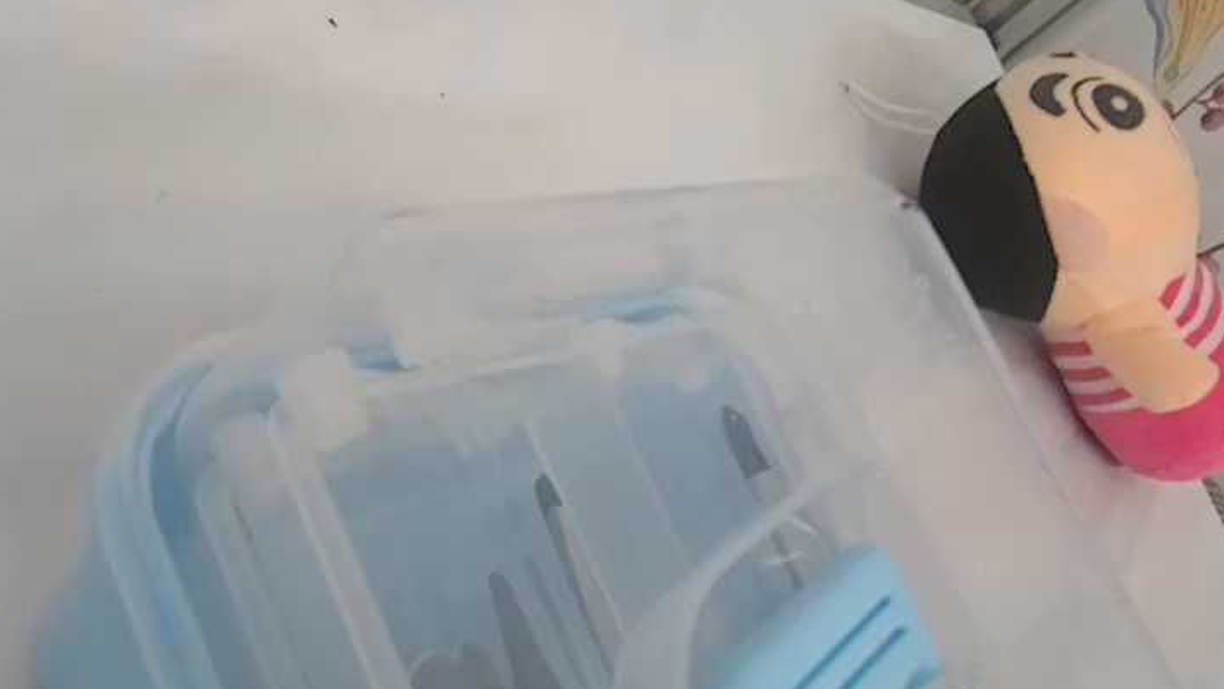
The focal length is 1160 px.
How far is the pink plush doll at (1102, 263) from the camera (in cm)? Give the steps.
True size ≈ 17.3 cm
Opposite edges: (1001, 84), (1218, 469)
Size in pixels = √((1218 − 1001)² + (469 − 84)²) = 442 px
Distance = focal length × true size ÷ size in pixels = 1160 × 17.3 ÷ 442 = 45.4 cm
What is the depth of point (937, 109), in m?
0.555
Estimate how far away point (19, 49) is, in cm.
27.2
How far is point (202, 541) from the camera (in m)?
0.161
